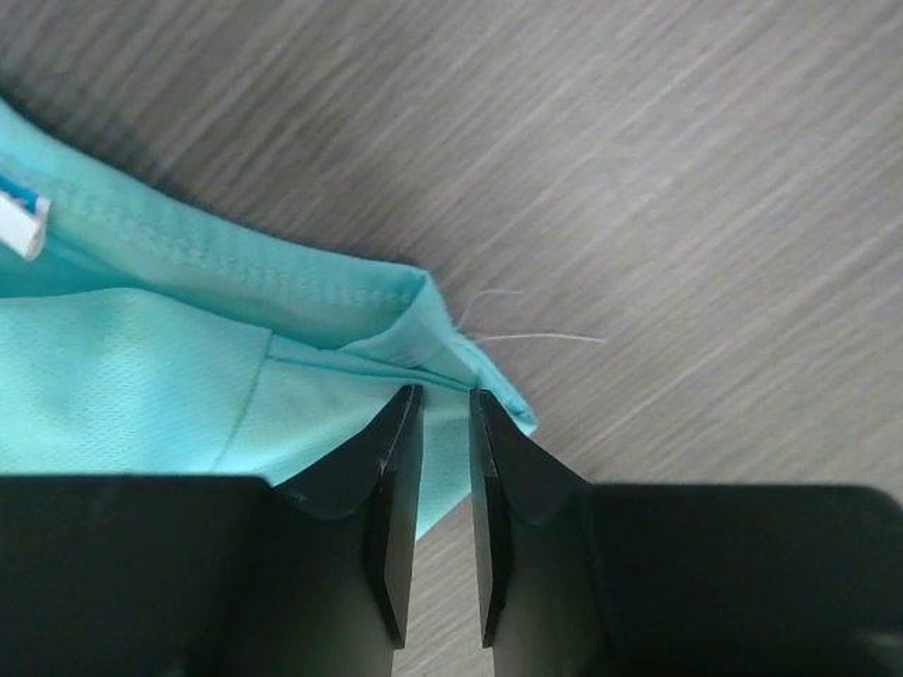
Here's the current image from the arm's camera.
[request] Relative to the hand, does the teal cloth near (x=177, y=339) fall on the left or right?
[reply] Should be left.
